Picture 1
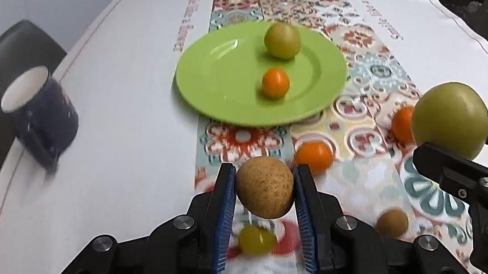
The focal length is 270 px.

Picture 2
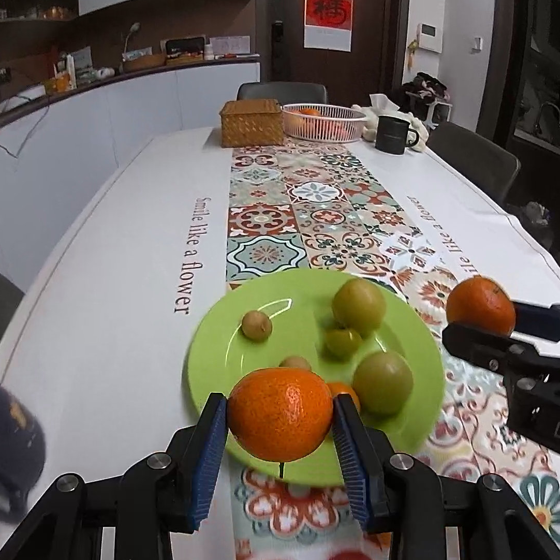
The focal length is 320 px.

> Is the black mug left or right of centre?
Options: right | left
right
